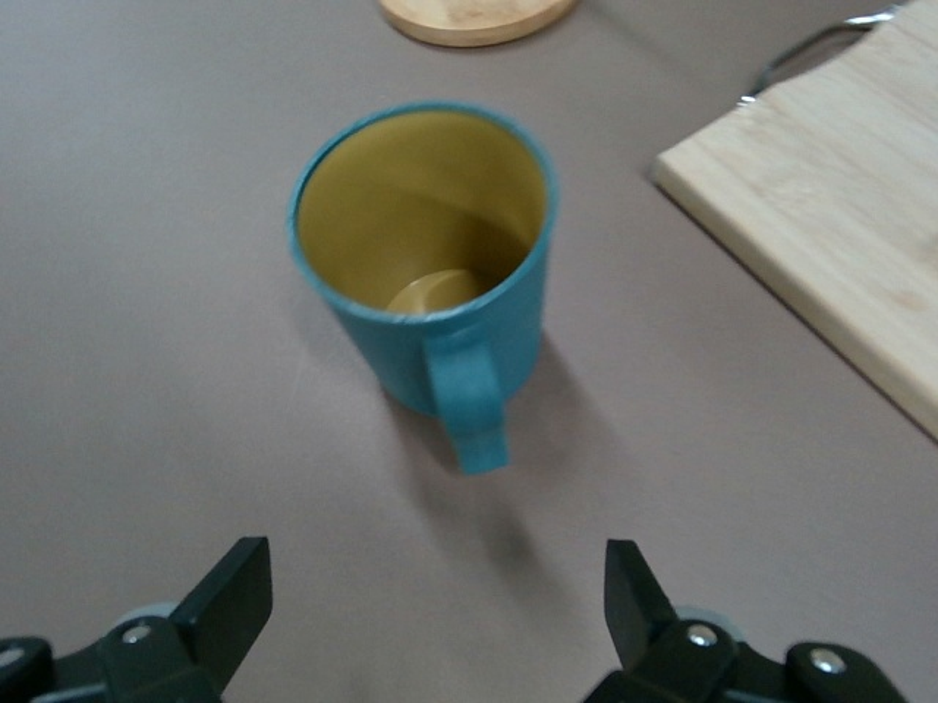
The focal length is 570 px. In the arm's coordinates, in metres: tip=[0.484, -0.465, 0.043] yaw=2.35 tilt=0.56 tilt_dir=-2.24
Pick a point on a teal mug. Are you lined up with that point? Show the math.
Teal mug: at (421, 218)
Going straight down, the gripper lands at: (458, 588)
Error right in the image ≈ -0.011 m
Error up in the image ≈ 0.137 m
Image right, in the arm's axes = (cos(yaw), sin(yaw)) = (cos(2.35), sin(2.35)) = (-0.703, 0.711)
Image up, in the arm's axes = (-sin(yaw), cos(yaw)) = (-0.711, -0.703)
Move = error right × image right + error up × image up = -0.011 × (-0.703, 0.711) + 0.137 × (-0.711, -0.703) = (-0.090, -0.104) m
Target = tip + move = (0.484, -0.465) + (-0.090, -0.104) = (0.394, -0.569) m
Length of the move = √((-0.090)² + (-0.104)²) = 0.138 m
Lined up (within 0.02 m)? 0.138 ≥ 0.02, so no
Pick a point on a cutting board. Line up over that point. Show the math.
Cutting board: at (447, 22)
Going straight down, the gripper lands at: (458, 588)
Error right in the image ≈ -0.005 m
Error up in the image ≈ 0.314 m
Image right, in the arm's axes = (cos(yaw), sin(yaw)) = (cos(2.35), sin(2.35)) = (-0.703, 0.711)
Image up, in the arm's axes = (-sin(yaw), cos(yaw)) = (-0.711, -0.703)
Move = error right × image right + error up × image up = -0.005 × (-0.703, 0.711) + 0.314 × (-0.711, -0.703) = (-0.220, -0.224) m
Target = tip + move = (0.484, -0.465) + (-0.220, -0.224) = (0.264, -0.689) m
Length of the move = √((-0.220)² + (-0.224)²) = 0.314 m
Already lined up (within 0.02 m)? 0.314 ≥ 0.02, so no
